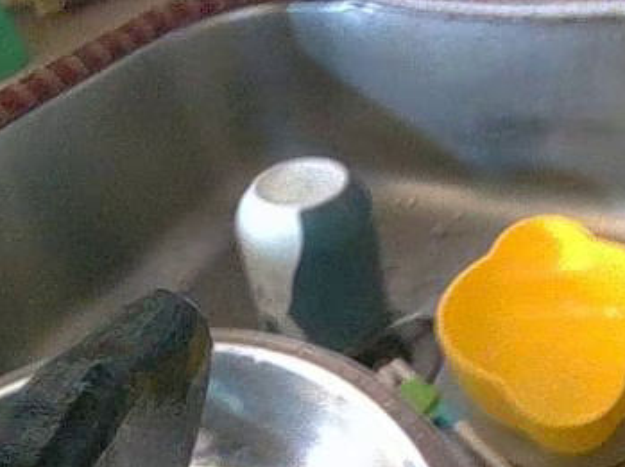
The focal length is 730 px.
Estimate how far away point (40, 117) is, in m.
0.418
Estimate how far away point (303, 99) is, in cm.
49.9
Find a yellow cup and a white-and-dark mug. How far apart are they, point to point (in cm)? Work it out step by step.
Yellow cup: at (556, 317), depth ≈ 34.8 cm
White-and-dark mug: at (305, 247), depth ≈ 38.4 cm
Difference across the image ≈ 13.0 cm
Depth difference = 38.4 - 34.8 = 3.6 cm
Straight-line distance = sqrt(difference across the image^2 + depth difference^2) = sqrt(13.0^2 + 3.6^2) = 13.5 cm
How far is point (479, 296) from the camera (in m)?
0.360
